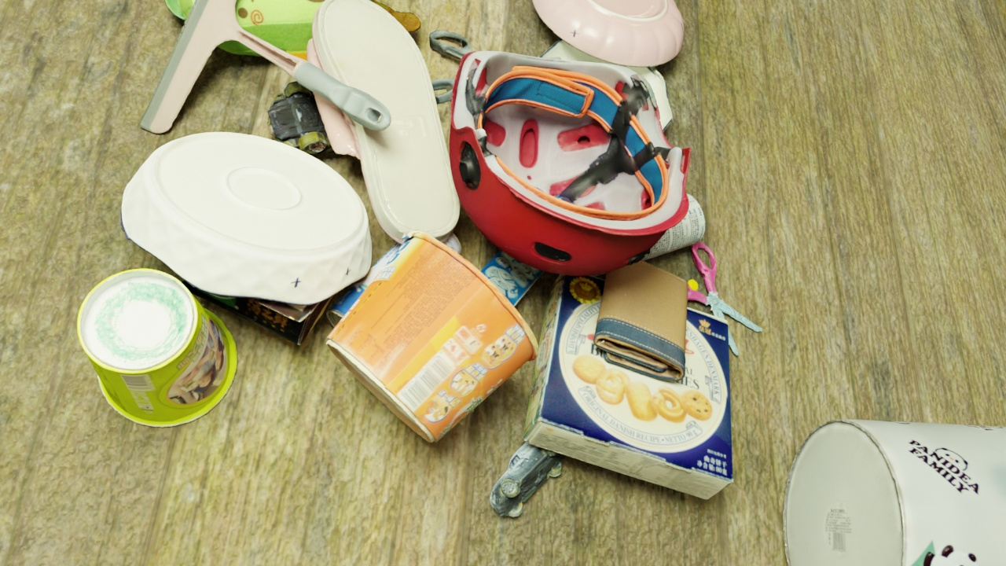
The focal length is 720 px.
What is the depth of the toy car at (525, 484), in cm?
64.4
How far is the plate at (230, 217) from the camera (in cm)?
61.4
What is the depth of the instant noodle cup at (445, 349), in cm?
58.6
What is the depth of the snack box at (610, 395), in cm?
67.6
